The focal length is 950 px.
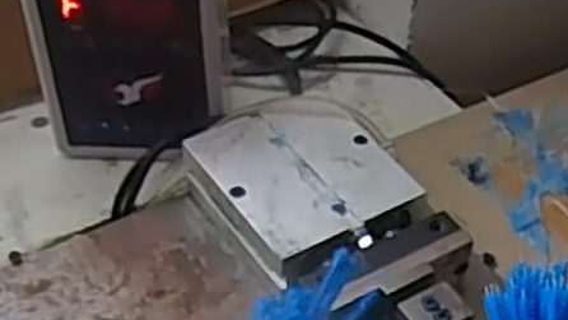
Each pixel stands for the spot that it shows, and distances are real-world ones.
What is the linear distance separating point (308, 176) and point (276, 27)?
217 millimetres

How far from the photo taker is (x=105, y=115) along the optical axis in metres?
0.60

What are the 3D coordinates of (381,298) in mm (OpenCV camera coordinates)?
(49, 70, 472)

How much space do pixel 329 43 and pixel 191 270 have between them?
0.25 metres

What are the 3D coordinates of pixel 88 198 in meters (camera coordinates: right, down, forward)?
(-0.120, 0.024, 0.594)

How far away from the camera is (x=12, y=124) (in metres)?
0.65

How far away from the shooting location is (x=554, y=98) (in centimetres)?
66.3

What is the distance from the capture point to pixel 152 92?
1.907 feet

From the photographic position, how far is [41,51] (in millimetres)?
571

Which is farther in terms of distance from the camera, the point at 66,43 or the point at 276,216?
the point at 66,43

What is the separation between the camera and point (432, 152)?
0.61m

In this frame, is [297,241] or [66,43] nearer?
[297,241]

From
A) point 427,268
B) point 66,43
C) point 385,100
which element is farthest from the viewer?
point 385,100

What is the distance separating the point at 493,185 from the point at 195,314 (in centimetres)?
20.9

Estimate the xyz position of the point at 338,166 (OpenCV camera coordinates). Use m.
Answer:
(0.031, 0.004, 0.539)

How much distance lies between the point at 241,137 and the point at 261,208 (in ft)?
0.20

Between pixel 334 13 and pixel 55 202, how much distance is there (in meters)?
0.27

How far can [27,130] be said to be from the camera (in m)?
0.64

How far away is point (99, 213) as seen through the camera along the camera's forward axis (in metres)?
0.58

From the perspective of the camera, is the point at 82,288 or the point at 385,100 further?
the point at 385,100

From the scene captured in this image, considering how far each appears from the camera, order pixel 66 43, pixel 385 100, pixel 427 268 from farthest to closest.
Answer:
pixel 385 100
pixel 66 43
pixel 427 268

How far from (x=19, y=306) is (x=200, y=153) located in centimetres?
12.9

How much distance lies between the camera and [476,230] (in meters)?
0.56
